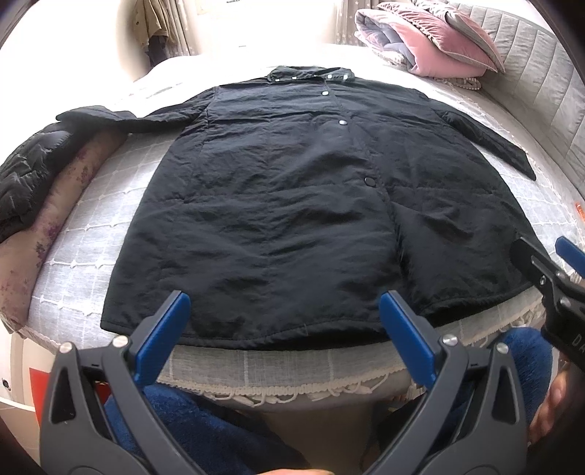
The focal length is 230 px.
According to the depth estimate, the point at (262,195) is 25.4 cm from the camera.
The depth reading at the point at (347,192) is 25.0 cm.
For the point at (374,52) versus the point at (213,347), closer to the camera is the point at (213,347).
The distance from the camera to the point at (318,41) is 174.8 cm.
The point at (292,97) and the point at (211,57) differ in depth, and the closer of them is the point at (292,97).
